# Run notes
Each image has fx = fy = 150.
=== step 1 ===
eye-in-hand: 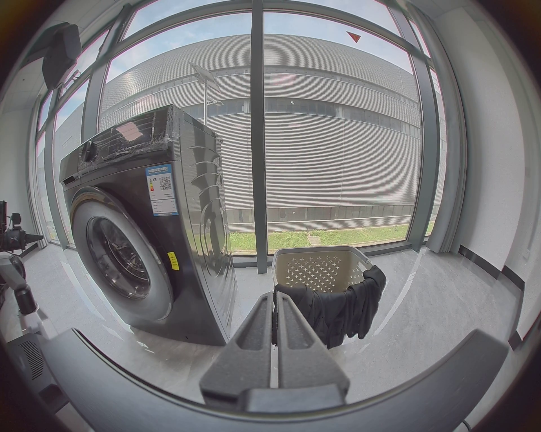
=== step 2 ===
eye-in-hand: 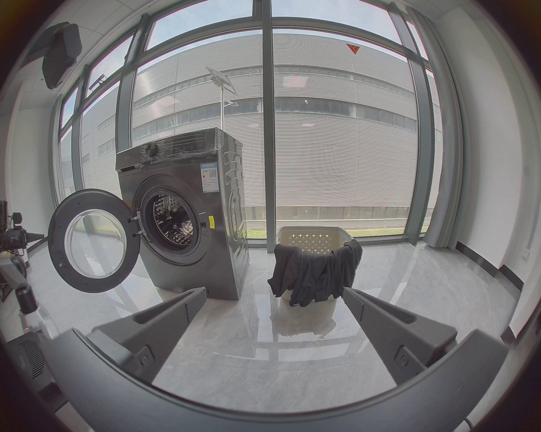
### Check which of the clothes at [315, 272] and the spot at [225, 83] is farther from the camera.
the spot at [225, 83]

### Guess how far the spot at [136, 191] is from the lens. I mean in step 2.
0.52 m

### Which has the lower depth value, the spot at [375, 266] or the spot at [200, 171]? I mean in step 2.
the spot at [200, 171]

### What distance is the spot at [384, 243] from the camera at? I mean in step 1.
1.14 m

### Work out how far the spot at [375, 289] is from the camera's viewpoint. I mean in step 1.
0.37 m

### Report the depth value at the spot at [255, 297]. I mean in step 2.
0.76 m

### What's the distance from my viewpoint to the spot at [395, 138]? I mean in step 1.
0.84 m

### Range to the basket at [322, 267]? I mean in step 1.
0.64 m

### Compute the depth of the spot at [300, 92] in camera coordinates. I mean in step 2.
0.89 m

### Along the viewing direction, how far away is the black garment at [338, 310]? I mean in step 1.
0.38 m

